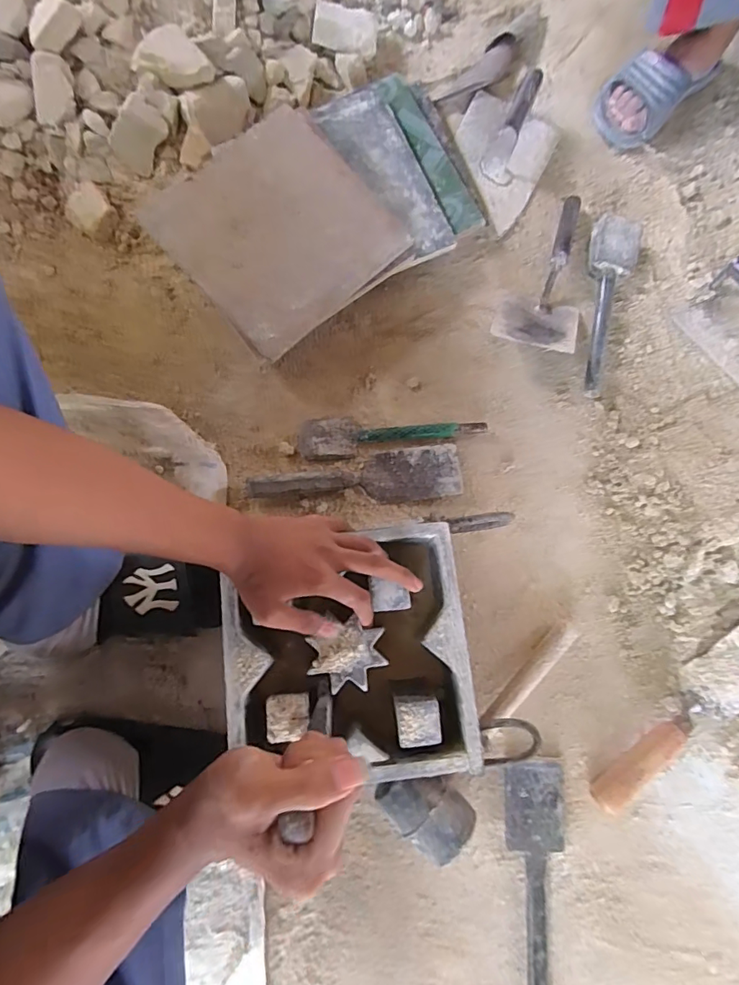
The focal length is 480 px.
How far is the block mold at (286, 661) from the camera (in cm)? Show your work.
Edge pixels: (222, 651), (468, 651)
True size across the view ≈ 25.2 cm
Apparent size = 468 - 222 = 246 px
Distance = focal length * true size / apparent size = 480 * 25.2 / 246 = 49.2 cm
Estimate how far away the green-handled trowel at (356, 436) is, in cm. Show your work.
Edge pixels: (297, 442), (487, 428)
True size across the view ≈ 25.1 cm
Apparent size = sqrt((487 - 297)^2 + (442 - 428)^2) = 191 px
Distance = focal length * true size / apparent size = 480 * 25.1 / 191 = 63.1 cm
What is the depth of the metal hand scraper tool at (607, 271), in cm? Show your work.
Edge pixels: (624, 218), (585, 394)
True size across the view ≈ 24.7 cm
Apparent size = sqrt((624 - 585)^2 + (394 - 218)^2) = 180 px
Distance = focal length * true size / apparent size = 480 * 24.7 / 180 = 65.9 cm
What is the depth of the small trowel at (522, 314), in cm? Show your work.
Edge pixels: (570, 196), (548, 351)
True size across the view ≈ 21.6 cm
Apparent size = sqrt((570 - 548)^2 + (351 - 196)^2) = 157 px
Distance = focal length * true size / apparent size = 480 * 21.6 / 157 = 66.0 cm
